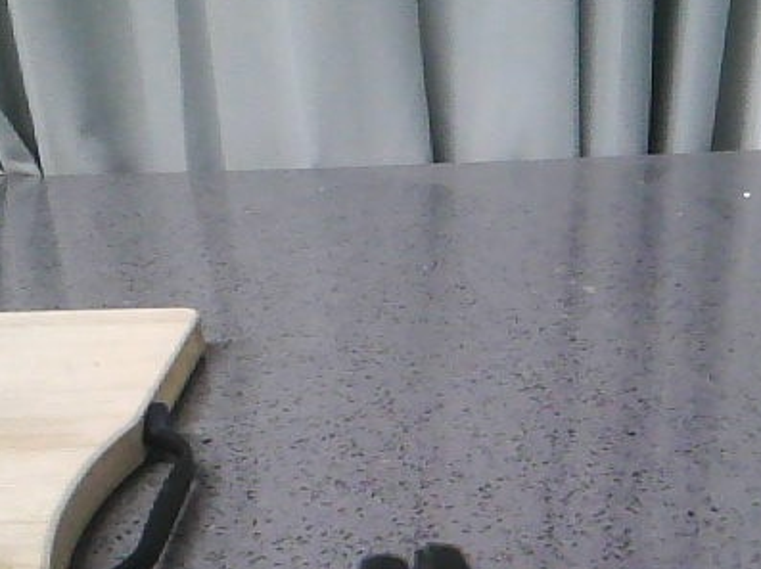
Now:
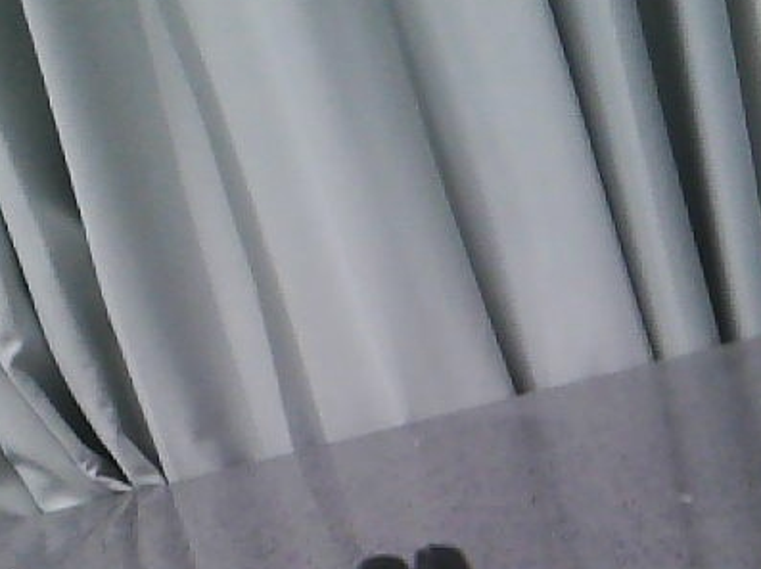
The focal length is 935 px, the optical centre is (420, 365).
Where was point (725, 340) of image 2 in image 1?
[653, 150]
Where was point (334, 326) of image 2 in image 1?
[255, 43]
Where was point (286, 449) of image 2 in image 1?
[180, 167]
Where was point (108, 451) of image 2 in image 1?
out of view
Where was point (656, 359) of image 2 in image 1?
[582, 155]
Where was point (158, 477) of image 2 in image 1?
[33, 167]
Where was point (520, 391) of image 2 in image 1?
[439, 160]
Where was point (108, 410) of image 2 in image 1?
out of view
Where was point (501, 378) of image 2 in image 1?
[422, 143]
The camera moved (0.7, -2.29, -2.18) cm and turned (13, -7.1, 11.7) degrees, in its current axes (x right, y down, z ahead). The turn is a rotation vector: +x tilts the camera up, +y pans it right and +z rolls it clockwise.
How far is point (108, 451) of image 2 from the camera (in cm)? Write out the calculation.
Same point in image 1: out of view, so can't triangulate
Depth ≈ 76.4 cm
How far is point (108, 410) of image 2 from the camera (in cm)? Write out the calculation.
Same point in image 1: out of view, so can't triangulate
Depth ≈ 74.3 cm
